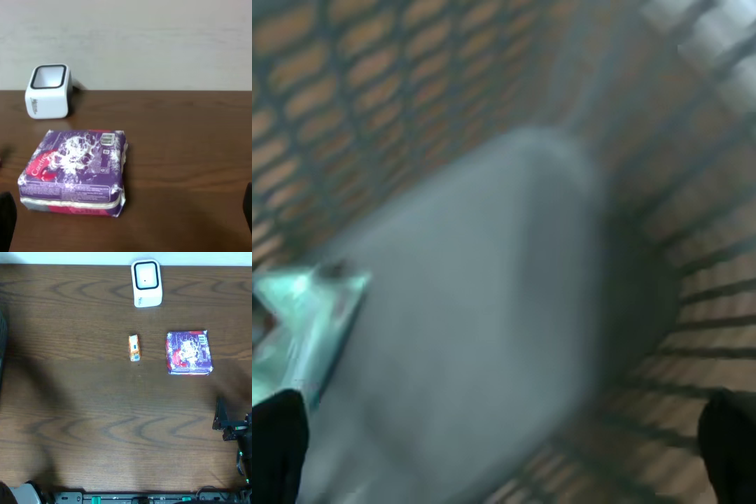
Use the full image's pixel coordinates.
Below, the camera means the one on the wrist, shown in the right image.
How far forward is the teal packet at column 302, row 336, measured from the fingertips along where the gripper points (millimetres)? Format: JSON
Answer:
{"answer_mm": 183}
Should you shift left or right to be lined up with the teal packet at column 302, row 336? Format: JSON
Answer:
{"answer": "left"}
